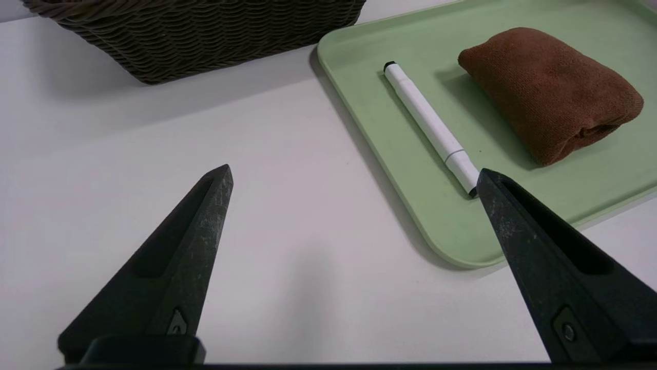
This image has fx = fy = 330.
(1) Tell me how long the brown towel seen at [564, 99] is, end to end. Measure in mm.
Solution: 116 mm or so.
(2) What's the camera depth reading for the green tray seen at [605, 175] (mm)?
Solution: The camera is 265 mm from the green tray seen at [605, 175].
(3) Need depth of the slim white marker pen seen at [450, 150] from the camera. Measure in mm.
Solution: Maybe 258 mm.
